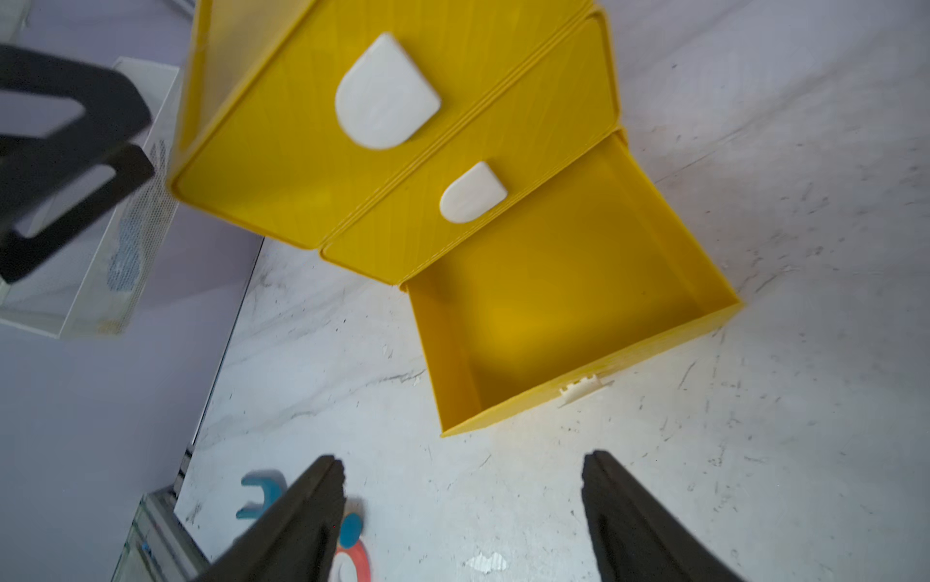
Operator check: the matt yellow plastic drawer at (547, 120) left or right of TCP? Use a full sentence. Horizontally, the matt yellow plastic drawer at (547, 120) is offset from the gripper to the right.
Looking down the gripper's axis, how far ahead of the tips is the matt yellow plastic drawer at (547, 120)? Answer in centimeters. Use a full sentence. The forward distance from the fingertips along the tool axis to the matt yellow plastic drawer at (547, 120) is 13.1 cm.
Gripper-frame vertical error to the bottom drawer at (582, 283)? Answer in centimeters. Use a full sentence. The gripper's vertical error to the bottom drawer at (582, 283), expressed in its own frame, is 2.6 cm down.
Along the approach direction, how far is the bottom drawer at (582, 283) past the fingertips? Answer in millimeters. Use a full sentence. In the gripper's forward direction, the gap from the tips to the bottom drawer at (582, 283) measures 166 mm.
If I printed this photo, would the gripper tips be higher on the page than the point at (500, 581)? Yes.
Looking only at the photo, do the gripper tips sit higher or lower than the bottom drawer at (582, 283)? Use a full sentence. The gripper tips are lower in the photo.
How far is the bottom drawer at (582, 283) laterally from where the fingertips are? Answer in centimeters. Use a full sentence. Seen from the wrist camera, the bottom drawer at (582, 283) is offset from the fingertips by 9.5 cm to the right.
